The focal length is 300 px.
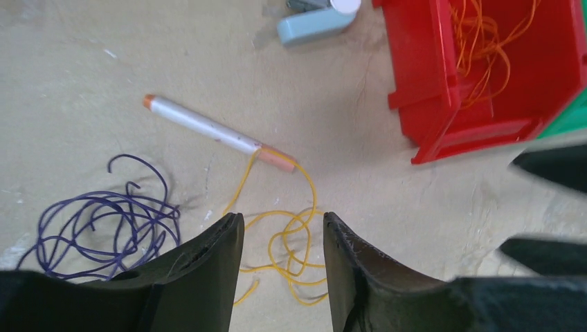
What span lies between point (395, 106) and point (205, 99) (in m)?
0.158

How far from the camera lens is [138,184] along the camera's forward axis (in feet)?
0.738

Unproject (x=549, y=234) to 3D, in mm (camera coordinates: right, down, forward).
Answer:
(265, 69, 311)

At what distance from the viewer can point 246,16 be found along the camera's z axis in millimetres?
238

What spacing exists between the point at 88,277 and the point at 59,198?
0.206 ft

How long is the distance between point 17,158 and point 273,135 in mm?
183

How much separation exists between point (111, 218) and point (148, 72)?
11.4 centimetres

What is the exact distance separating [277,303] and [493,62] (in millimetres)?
290

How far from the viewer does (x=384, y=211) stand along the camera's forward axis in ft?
0.883

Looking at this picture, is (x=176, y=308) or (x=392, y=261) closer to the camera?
(x=176, y=308)

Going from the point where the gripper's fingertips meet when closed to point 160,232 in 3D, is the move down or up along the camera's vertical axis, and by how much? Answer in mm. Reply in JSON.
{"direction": "down", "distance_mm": 24}

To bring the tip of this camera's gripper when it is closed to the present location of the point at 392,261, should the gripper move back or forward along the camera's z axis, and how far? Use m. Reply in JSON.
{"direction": "back", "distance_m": 0.061}

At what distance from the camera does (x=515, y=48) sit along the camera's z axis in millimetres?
251

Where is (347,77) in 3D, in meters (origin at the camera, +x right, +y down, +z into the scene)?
(0.043, -0.079, 0.258)

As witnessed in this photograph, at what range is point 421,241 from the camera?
27.8 centimetres

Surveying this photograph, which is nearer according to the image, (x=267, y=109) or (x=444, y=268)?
(x=267, y=109)

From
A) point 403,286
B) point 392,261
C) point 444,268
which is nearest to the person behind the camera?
point 403,286

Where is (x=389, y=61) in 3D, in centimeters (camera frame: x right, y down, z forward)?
(8.2, -9.6, 26.5)

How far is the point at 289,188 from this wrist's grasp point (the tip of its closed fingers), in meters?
0.102

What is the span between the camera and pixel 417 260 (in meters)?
0.278

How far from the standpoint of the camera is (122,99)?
0.221m

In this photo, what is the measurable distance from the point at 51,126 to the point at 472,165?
356 mm

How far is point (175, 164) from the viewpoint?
0.755ft

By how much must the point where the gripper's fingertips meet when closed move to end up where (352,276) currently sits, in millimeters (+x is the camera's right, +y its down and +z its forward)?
(21, 2, -74)

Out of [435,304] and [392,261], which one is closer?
[435,304]

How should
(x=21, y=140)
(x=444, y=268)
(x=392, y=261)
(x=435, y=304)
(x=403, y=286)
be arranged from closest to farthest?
1. (x=435, y=304)
2. (x=403, y=286)
3. (x=392, y=261)
4. (x=21, y=140)
5. (x=444, y=268)

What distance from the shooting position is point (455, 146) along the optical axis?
0.810ft
